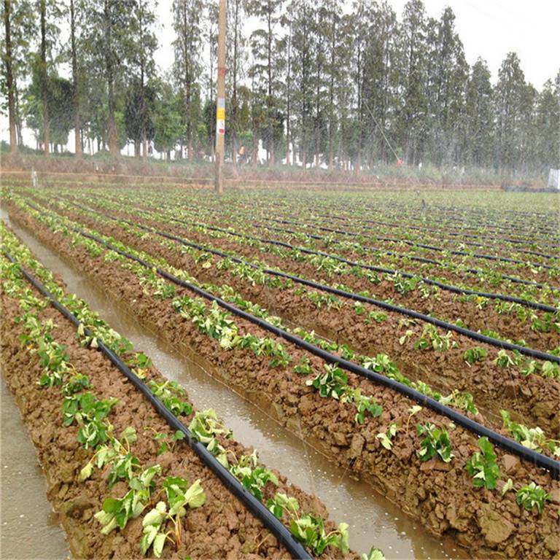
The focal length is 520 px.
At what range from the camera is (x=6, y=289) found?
23.5 ft

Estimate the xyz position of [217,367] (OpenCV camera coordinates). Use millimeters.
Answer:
(-701, 980, 5840)

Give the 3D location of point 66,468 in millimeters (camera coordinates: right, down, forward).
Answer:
(-1476, 1305, 3596)

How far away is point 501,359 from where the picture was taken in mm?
5309

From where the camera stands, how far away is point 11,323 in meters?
6.18

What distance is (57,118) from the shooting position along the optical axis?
43.8m

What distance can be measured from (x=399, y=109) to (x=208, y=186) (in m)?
29.8

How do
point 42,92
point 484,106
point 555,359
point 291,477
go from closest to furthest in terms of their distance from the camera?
point 291,477 < point 555,359 < point 42,92 < point 484,106

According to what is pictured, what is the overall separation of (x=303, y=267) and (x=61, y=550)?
7.06 metres

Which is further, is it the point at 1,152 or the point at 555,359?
the point at 1,152

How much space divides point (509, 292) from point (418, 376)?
10.6 ft

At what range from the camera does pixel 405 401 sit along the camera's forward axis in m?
4.37

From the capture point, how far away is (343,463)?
418 cm

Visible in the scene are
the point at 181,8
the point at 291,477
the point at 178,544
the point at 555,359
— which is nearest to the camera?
the point at 178,544

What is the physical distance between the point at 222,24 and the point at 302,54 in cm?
2966

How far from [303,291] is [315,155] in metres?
48.4

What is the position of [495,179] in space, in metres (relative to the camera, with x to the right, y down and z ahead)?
(25.04, -11.74, 60.38)

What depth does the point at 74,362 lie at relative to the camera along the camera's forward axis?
5031 millimetres

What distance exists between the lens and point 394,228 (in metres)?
15.1

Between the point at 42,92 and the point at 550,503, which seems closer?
the point at 550,503

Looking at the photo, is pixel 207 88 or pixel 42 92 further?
pixel 207 88

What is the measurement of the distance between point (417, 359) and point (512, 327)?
175cm

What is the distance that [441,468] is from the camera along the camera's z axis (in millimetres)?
3668
